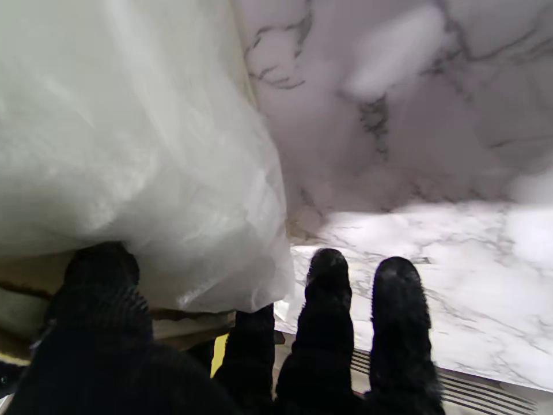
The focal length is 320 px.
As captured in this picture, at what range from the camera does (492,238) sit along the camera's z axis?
0.159 m

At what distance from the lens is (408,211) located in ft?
0.525

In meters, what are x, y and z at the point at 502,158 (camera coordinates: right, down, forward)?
(0.077, -0.017, 0.120)

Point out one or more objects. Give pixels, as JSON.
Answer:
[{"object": "white pillow", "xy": [75, 144]}]

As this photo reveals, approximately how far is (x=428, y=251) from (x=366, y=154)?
3.20 inches

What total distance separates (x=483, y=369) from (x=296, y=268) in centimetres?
24.2

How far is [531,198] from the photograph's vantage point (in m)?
0.132

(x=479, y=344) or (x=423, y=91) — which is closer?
(x=423, y=91)

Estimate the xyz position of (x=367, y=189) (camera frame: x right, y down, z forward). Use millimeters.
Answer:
(42, -8, 154)

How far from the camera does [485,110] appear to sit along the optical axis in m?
0.106

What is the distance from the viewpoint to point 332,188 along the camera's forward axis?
0.161m

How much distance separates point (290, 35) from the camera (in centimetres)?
10.1

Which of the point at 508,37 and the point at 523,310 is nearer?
the point at 508,37

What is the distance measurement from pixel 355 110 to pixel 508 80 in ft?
0.138

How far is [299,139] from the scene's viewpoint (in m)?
0.138

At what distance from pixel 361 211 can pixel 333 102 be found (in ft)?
0.230

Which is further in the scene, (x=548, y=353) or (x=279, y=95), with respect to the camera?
(x=548, y=353)

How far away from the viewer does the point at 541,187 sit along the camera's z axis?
0.126 meters
